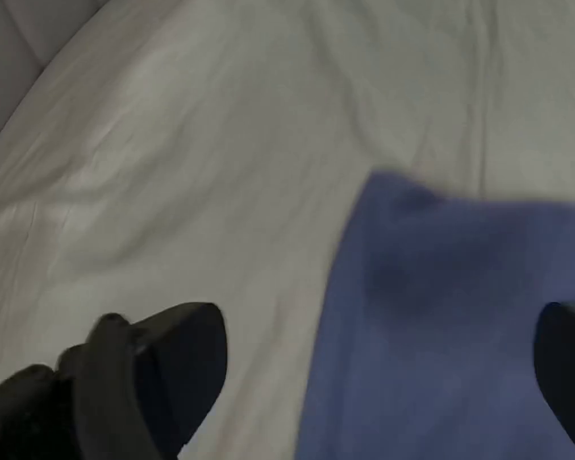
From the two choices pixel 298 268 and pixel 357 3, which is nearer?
pixel 298 268

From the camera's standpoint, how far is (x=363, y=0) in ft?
0.915

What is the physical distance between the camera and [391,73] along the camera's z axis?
23.2 centimetres

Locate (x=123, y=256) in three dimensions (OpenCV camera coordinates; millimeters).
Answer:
(-116, 22, 216)

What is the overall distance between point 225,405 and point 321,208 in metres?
0.132

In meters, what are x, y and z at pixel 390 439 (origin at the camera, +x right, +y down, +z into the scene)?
(0.044, 0.113, 0.145)

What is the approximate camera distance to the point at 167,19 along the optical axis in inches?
12.88

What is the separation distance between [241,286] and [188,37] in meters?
0.268

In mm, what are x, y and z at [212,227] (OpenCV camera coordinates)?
(-49, -1, 210)

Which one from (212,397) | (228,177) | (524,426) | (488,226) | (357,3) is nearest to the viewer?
(212,397)

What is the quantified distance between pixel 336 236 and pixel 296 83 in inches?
5.27

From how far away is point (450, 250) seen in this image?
6.82 inches

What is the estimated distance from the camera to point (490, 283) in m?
0.161

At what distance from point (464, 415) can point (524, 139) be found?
198 mm

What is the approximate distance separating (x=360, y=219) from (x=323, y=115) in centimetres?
8.7

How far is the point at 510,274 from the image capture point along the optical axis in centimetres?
16.0

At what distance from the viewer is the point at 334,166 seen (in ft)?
0.689

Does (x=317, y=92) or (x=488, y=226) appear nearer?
(x=488, y=226)

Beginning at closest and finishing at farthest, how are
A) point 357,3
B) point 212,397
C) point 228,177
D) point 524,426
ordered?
point 212,397, point 524,426, point 228,177, point 357,3

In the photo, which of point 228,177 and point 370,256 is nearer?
point 370,256

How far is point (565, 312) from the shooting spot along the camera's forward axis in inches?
2.65

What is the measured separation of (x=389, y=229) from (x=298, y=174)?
0.230ft

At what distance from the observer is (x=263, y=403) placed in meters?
0.167
